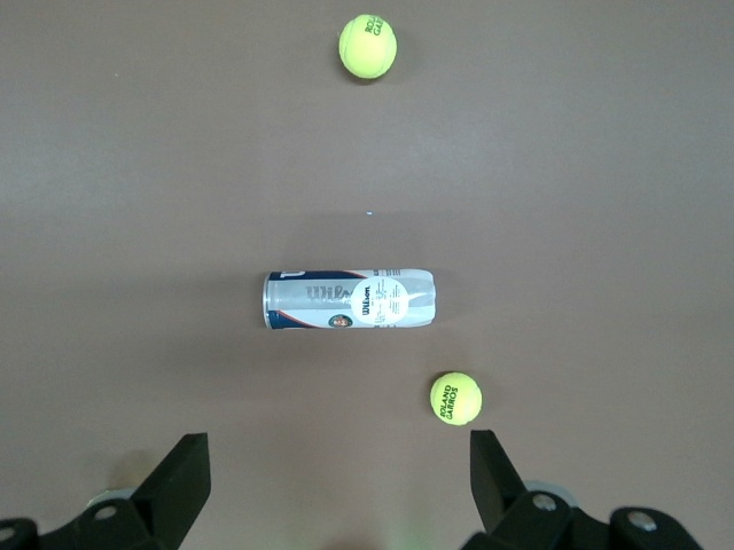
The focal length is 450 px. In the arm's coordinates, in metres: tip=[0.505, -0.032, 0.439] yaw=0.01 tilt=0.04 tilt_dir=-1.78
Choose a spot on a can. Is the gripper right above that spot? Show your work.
Can: at (350, 299)
Where the gripper would land: (360, 276)
Offset right in the image ≈ -0.013 m
Offset up in the image ≈ -0.026 m
Image right, in the arm's axes = (cos(yaw), sin(yaw)) = (cos(0.01), sin(0.01)) = (1.000, 0.010)
Image up, in the arm's axes = (-sin(yaw), cos(yaw)) = (-0.010, 1.000)
Move = offset right * image right + offset up * image up = -0.013 * (1.000, 0.010) + (-0.026) * (-0.010, 1.000) = (-0.013, -0.026) m
Goal = tip + move = (0.505, -0.032) + (-0.013, -0.026) = (0.492, -0.058) m
Distance to move = sqrt((-0.013)^2 + (-0.026)^2) = 0.029 m
Lined up (within 0.02 m)? 0.029 >= 0.02, so no
